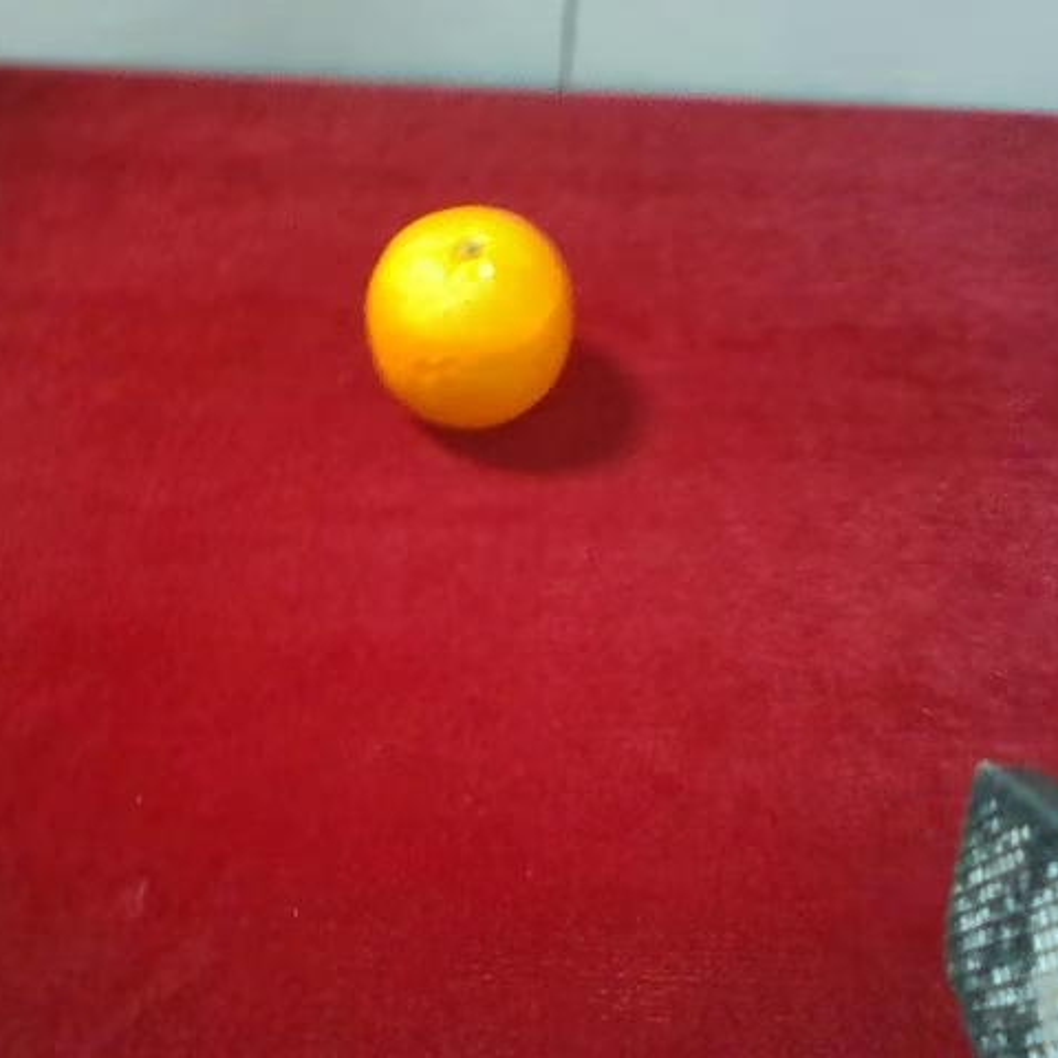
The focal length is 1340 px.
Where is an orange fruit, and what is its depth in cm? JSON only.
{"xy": [468, 307], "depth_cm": 45.0}
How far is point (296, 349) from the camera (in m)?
0.530
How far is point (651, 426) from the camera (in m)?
0.505
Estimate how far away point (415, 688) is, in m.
0.436
